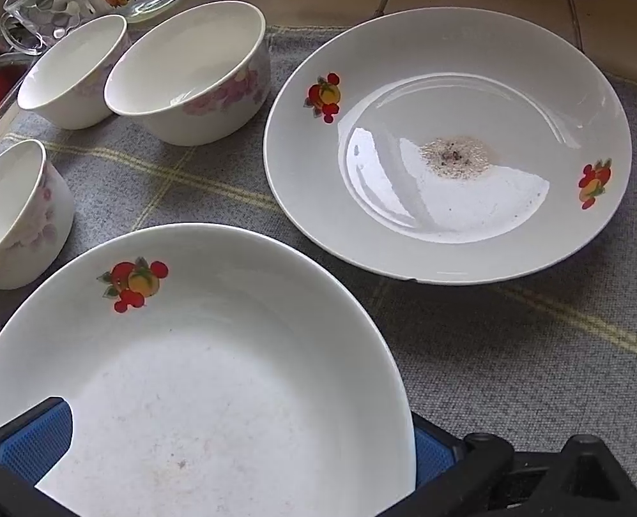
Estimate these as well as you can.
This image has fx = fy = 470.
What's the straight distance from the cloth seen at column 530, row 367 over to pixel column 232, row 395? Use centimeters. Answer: 11.9 cm.
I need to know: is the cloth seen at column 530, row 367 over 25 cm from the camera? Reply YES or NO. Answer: NO.
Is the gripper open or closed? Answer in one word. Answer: Open
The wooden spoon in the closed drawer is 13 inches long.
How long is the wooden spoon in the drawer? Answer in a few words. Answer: 13 inches
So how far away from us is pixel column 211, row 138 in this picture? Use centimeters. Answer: 27.6 cm.
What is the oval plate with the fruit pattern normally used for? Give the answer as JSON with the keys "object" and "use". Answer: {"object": "oval plate", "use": "serving food"}
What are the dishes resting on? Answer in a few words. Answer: A grey cloth with yellow stripes
